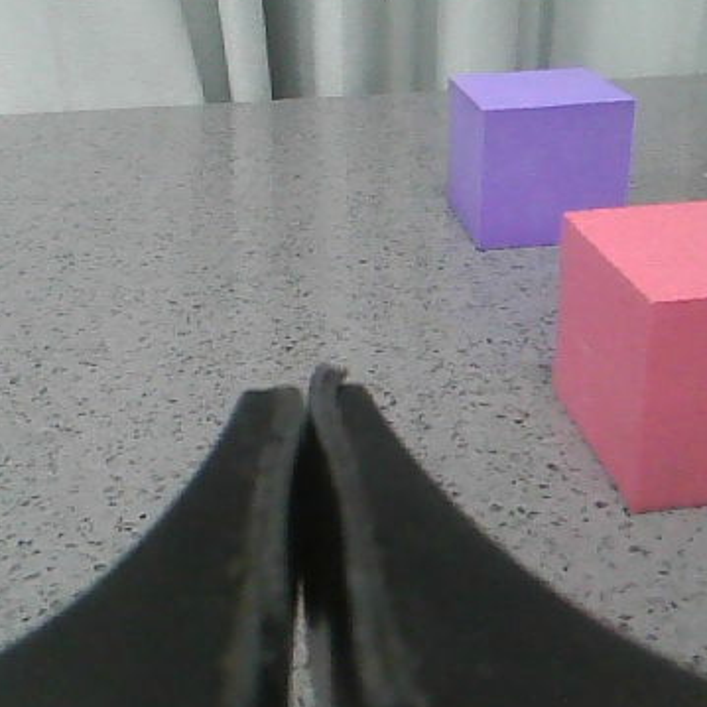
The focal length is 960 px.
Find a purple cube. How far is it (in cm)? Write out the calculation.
Location: (542, 136)
Edge pixels: (449, 159), (629, 159)
Apparent size = 629 - 449 = 180 px
True size ~ 7.6 cm
Distance = focal length * true size / apparent size = 960 * 7.6 / 180 = 40.5 cm
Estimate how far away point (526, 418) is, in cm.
28.1
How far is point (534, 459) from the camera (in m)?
0.262
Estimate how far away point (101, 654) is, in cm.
6.3
